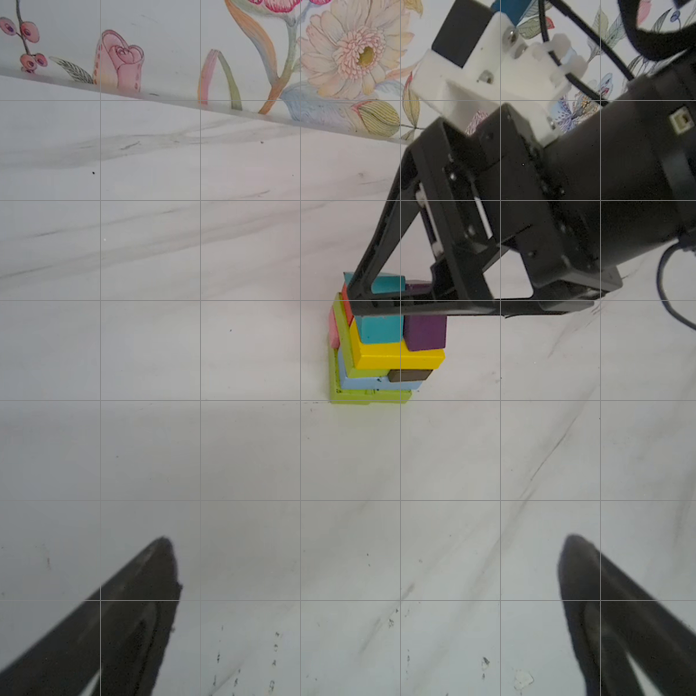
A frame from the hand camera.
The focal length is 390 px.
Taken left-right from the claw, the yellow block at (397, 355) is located 21 millimeters right.
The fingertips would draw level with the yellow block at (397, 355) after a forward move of 162 millimeters.
